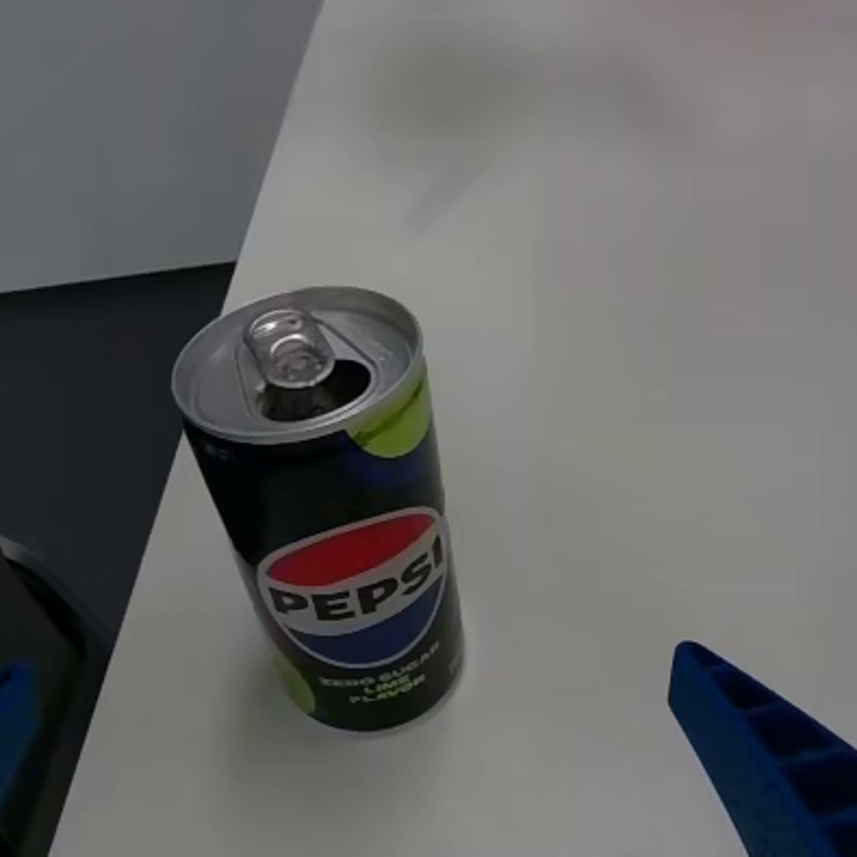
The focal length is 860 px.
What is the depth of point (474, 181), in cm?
45.5
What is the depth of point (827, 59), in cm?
51.4
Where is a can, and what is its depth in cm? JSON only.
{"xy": [324, 513], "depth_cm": 16.8}
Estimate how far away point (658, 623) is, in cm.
23.1
